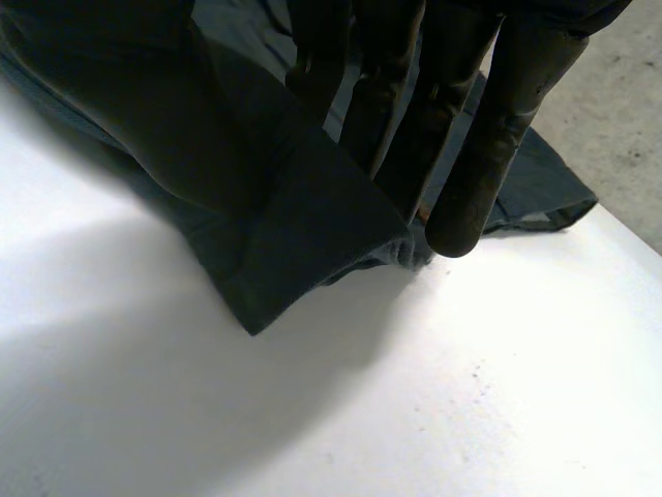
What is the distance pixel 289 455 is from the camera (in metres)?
0.108

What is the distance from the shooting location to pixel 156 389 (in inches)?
3.98

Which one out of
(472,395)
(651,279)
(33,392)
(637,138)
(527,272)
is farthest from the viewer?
(637,138)

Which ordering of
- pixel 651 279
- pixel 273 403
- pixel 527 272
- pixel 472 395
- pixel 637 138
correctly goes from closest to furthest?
pixel 273 403
pixel 472 395
pixel 527 272
pixel 651 279
pixel 637 138

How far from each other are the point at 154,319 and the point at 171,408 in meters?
0.025

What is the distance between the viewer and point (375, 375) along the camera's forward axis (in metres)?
0.139

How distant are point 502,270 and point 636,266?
291 millimetres

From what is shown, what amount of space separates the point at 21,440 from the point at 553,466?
0.170 m

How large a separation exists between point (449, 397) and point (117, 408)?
0.362 ft

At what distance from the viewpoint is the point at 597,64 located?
571mm

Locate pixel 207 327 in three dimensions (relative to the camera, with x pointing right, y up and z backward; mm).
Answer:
(-35, -24, -119)

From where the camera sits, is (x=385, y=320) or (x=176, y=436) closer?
(x=176, y=436)

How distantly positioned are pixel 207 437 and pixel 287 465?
2.2 centimetres

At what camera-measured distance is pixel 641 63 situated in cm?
54.1

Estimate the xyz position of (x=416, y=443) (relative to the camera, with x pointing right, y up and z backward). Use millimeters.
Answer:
(28, -63, -129)

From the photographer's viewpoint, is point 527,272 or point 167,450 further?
point 527,272

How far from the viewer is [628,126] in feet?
1.845

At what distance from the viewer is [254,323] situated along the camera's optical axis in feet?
0.407

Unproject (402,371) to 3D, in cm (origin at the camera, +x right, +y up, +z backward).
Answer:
(2.7, -4.5, -14.7)

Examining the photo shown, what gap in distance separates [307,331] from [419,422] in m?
0.048

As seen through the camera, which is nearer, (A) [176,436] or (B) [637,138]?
(A) [176,436]

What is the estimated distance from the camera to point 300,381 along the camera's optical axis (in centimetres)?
12.3

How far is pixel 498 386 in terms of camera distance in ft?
0.547
